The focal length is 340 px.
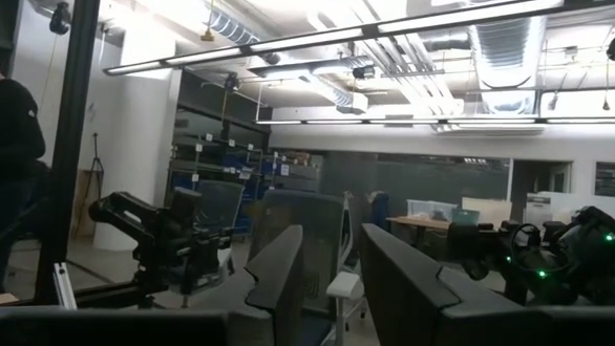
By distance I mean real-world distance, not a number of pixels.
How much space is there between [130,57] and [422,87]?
3169mm

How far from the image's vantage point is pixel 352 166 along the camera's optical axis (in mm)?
4630

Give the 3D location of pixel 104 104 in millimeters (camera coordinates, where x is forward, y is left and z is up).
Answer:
(3532, 2145, 725)

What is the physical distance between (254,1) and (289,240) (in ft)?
10.390

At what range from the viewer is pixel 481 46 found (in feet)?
9.434

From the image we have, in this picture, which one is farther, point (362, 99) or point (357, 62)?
point (362, 99)

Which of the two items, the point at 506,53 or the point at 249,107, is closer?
the point at 506,53

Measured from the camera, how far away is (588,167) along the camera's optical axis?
386.5cm

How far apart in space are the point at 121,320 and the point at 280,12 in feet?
10.667

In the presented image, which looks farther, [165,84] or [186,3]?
[165,84]

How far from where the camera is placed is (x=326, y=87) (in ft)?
14.286

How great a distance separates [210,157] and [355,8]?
8.608 feet

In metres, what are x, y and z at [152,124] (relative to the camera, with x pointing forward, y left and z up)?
(3.671, 1.690, 0.532)

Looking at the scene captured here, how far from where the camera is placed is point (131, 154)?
3.567m

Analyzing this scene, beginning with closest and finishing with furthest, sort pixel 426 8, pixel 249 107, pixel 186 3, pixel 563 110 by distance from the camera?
1. pixel 426 8
2. pixel 186 3
3. pixel 563 110
4. pixel 249 107

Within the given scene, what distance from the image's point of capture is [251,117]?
482.6 cm

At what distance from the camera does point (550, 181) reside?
3.966m

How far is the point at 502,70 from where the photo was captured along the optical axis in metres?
3.195

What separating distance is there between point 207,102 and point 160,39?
1.075 meters

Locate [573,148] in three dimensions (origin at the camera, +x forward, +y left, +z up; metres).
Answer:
(3.932, -3.084, 0.285)

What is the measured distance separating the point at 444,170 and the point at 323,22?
2431mm

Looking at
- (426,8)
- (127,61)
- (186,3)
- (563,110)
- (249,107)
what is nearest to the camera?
(426,8)

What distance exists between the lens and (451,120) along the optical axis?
165.15 inches
